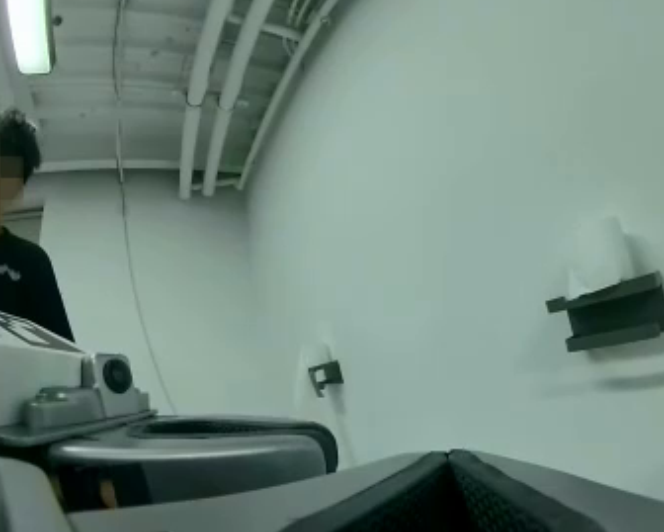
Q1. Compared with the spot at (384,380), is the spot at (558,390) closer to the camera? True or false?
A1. true

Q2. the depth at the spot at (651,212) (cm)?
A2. 28.1 centimeters

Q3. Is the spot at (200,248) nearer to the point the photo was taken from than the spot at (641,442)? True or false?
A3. false

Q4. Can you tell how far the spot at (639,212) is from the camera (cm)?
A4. 29.9 centimeters

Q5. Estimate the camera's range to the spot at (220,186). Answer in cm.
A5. 254.4 centimeters

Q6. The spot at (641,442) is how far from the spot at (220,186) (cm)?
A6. 283.7 centimeters

